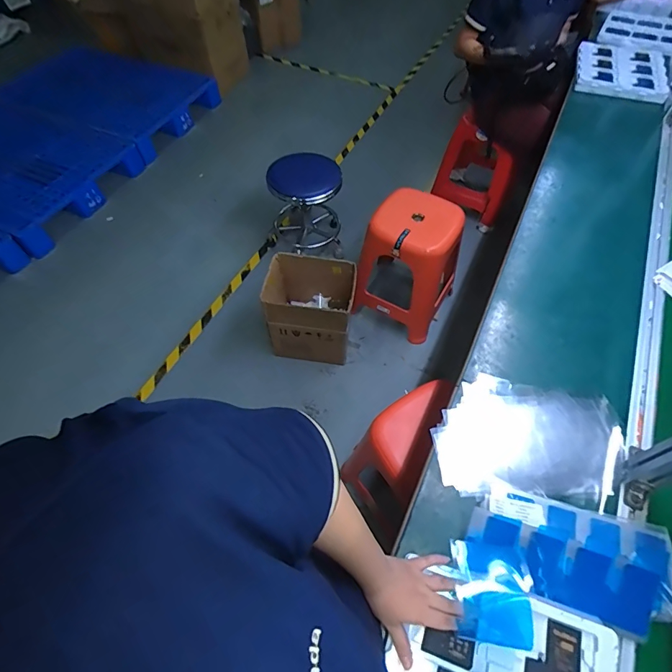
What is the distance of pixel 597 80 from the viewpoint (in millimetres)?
1299

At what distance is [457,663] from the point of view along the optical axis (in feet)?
1.722

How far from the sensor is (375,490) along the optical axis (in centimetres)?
131.8

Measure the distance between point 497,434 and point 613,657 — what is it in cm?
64.7

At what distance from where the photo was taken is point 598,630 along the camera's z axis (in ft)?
1.738

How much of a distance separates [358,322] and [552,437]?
1.012m

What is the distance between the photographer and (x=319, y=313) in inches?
53.51

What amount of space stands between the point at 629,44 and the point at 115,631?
209.3 centimetres

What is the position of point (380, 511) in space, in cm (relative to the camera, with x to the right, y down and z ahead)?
(14.2, 56.2, 129.2)

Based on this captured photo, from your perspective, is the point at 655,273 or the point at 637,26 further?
the point at 637,26

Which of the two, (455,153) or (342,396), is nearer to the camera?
(342,396)

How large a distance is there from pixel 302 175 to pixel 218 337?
0.716 meters

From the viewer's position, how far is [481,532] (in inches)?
23.43

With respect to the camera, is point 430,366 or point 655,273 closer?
point 655,273

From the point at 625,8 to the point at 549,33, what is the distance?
65.6cm

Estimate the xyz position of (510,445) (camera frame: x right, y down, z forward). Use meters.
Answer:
(0.485, 0.303, 1.119)

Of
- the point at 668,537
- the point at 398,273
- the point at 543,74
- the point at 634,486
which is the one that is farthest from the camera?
the point at 398,273

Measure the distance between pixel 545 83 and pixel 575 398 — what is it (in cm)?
124.6

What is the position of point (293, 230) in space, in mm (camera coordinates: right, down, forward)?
(-198, -495, 1892)

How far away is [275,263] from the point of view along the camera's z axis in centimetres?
139.5

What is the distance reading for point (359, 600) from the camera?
21.19 inches

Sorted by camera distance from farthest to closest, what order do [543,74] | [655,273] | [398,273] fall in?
[398,273] → [543,74] → [655,273]

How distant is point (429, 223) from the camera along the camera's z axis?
4.476 feet
